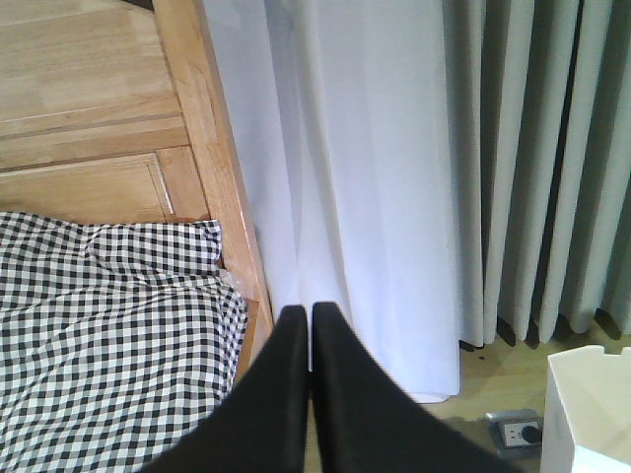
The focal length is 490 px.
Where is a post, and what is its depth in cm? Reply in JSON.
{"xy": [213, 148], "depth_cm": 84.2}
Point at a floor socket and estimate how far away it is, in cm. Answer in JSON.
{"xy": [513, 431], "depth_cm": 109.8}
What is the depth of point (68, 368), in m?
0.712
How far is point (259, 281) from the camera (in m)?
0.997
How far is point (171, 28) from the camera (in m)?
0.756
